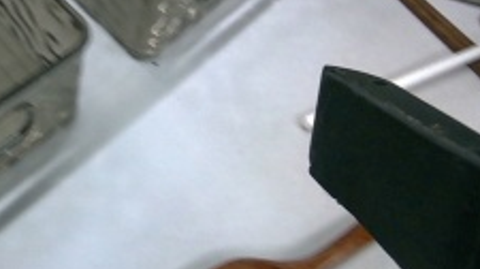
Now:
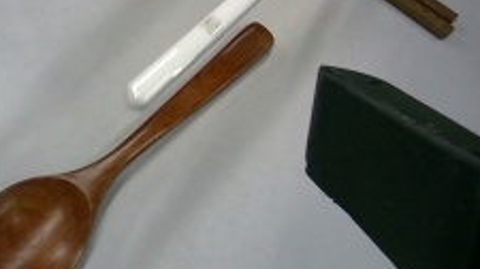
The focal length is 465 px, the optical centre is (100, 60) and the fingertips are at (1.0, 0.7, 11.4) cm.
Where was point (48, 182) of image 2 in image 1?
[261, 265]
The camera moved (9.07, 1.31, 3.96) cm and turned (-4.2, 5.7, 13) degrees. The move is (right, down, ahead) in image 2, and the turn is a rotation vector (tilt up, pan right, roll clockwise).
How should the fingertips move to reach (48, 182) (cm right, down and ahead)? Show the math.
Same point in image 1: (261, 265)
Lens distortion: small
With the camera's turn undone = (261, 265) rotated by (4.2, -5.7, -13) degrees = (243, 186)
Shift in x = 243 - 48 = 195 px
Pixels from centre = 243 - 100 = 143 px
Depth = (focal length * move right - pixels from centre * move ahead) / shift = (465 * 9.07 - 143 * 3.96) / 195 = (4217.55 - 566.28) / 195 = 3651.27 / 195 = 18.7 cm
Right of the camera = (x - centre x) * depth / focal length = (48 - 100) * 18.7 / 465 = -2.1 cm
Down from the camera = (y - centre y) * depth / focal length = (182 - 60) * 18.7 / 465 = 4.9 cm
From the fingertips = (right, down, depth) - fingertips = (-2.1, 4.9, 18.7) - (1.0, 0.7, 11.4) = (-3.1, 4.2, 7.3) cm
If I closed now, would that point be between the fingertips? no
